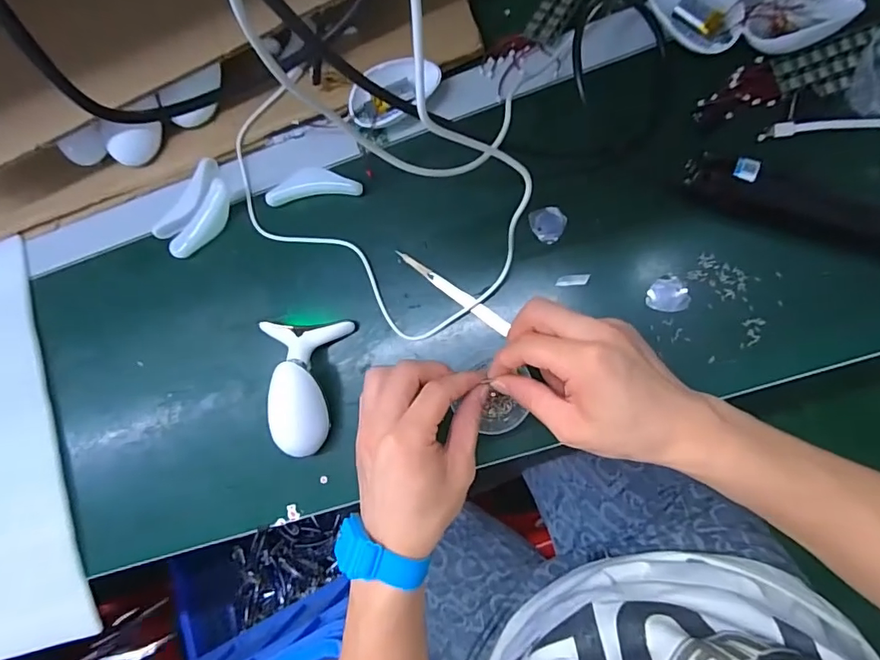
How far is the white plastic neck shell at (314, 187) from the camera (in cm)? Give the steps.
Edge pixels: (264, 197), (362, 184)
Physical span ≈ 9.0 cm
Span in pixels = √((362 - 264)² + (197 - 184)²) = 99 px
Focal length ≈ 500 px
Distance from the camera = focal length × physical span / span in pixels = 500 × 9.0 / 99 = 45.5 cm
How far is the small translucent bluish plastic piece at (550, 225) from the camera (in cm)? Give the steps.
Edge pixels: (528, 220), (567, 220)
Physical span ≈ 3.4 cm
Span in pixels = 567 - 528 = 39 px
Distance from the camera = focal length × physical span / span in pixels = 500 × 3.4 / 39 = 43.6 cm
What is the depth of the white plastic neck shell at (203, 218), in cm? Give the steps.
Edge pixels: (225, 184), (174, 257)
Physical span ≈ 8.4 cm
Span in pixels = √((225 - 174)² + (257 - 184)²) = 89 px
Distance from the camera = focal length × physical span / span in pixels = 500 × 8.4 / 89 = 47.2 cm
